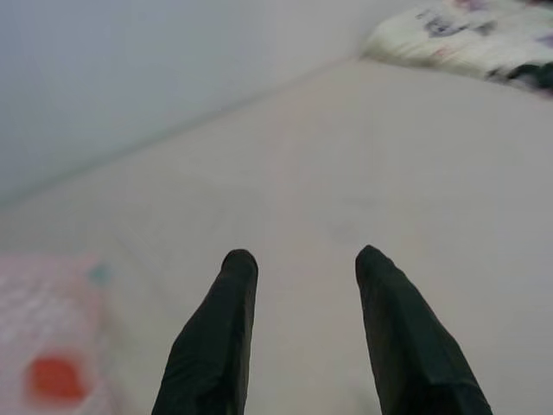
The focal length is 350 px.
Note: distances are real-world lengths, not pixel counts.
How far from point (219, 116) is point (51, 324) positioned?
0.617 metres

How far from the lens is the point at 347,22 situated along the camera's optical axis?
3.245 ft

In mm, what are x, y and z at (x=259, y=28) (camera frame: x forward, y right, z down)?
(843, -47, -429)

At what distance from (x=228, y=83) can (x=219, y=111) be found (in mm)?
70

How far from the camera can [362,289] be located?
10.3cm

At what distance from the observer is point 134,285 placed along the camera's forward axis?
49.2 centimetres

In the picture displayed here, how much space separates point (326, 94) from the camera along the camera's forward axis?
885 mm

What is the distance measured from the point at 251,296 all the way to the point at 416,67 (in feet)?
3.369

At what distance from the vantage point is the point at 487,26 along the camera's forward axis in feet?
3.431

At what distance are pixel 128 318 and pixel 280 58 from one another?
2.377 feet

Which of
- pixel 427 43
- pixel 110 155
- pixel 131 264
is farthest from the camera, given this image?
pixel 427 43

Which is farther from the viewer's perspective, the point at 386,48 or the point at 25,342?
the point at 386,48

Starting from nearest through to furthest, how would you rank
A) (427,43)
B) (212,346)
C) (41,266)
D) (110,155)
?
(212,346), (41,266), (110,155), (427,43)

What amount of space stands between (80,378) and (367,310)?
1.125 feet

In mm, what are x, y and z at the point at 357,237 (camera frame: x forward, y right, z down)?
(513, 113, 44)

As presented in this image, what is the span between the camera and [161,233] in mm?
568

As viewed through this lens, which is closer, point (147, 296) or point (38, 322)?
point (38, 322)

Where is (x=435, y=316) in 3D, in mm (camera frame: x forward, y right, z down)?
(74, 33, 23)

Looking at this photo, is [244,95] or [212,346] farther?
[244,95]

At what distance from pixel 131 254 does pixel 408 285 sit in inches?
20.70

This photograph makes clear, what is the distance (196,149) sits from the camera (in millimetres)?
776

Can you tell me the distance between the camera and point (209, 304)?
7.5 centimetres

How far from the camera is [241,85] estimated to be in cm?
88.2
